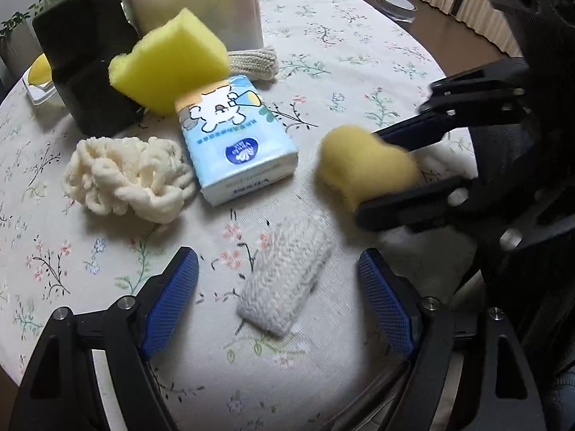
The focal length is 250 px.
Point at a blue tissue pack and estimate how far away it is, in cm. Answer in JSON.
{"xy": [236, 139], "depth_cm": 12.8}
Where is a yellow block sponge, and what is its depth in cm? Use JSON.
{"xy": [169, 59], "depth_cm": 12.8}
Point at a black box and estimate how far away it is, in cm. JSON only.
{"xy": [83, 55], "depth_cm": 11.5}
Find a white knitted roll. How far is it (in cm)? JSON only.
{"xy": [285, 282], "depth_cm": 9.8}
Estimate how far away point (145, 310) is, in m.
0.07
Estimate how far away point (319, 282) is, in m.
0.12
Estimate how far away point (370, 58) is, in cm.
22.0
